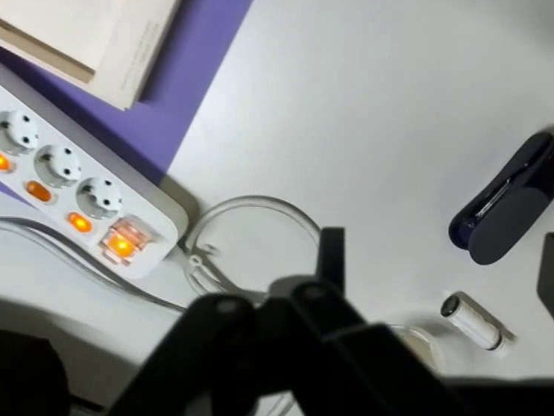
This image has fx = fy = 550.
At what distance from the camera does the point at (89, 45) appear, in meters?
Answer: Close to 0.483 m.
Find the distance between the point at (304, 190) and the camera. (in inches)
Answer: Somewhere near 19.9 in.
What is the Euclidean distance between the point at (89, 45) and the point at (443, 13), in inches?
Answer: About 11.7 in apart.
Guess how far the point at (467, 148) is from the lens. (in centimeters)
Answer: The camera is 47.4 cm from the point at (467, 148).
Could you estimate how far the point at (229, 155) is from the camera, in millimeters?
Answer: The depth is 504 mm.
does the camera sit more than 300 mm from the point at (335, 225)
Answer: yes
